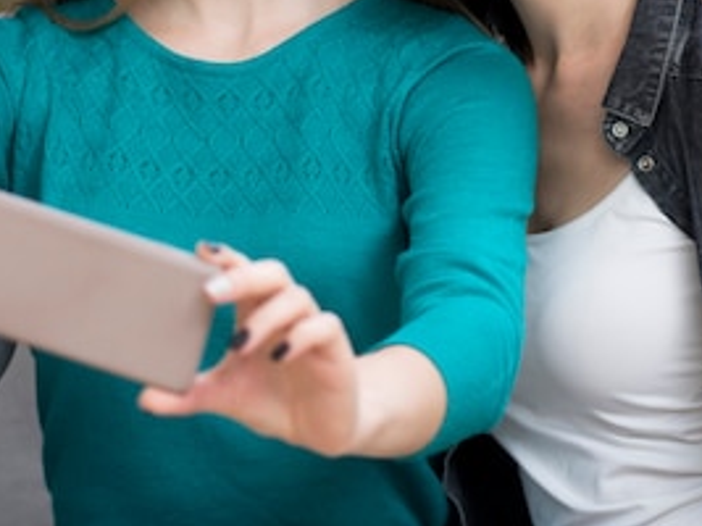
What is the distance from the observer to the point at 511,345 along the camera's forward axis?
147 cm

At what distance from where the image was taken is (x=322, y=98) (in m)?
1.64

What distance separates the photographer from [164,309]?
1234mm

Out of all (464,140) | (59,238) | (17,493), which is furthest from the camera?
(17,493)

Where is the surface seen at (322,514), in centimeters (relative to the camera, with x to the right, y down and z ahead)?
(-2, 18, 163)

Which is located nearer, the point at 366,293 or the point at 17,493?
the point at 366,293

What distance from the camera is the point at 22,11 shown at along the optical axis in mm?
1738

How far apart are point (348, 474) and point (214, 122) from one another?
0.92 ft

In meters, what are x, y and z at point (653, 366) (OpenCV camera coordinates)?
(0.22, 0.08, 1.67)

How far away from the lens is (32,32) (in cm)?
171

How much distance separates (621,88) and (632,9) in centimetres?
8

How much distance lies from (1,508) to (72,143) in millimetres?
576

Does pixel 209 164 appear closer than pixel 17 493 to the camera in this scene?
Yes

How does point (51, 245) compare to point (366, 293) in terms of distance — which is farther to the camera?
point (366, 293)

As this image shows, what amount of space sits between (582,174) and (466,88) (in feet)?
0.51

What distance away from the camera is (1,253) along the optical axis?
1.25 m

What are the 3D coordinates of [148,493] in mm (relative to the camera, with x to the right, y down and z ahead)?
(-150, 170, 1634)

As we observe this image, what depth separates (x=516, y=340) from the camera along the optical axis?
148cm

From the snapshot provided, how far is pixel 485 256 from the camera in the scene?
1.48 m

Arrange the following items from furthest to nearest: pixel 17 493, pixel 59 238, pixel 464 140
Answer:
1. pixel 17 493
2. pixel 464 140
3. pixel 59 238

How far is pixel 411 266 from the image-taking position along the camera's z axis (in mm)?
1495

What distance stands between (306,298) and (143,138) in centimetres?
42

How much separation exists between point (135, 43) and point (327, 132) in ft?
0.58
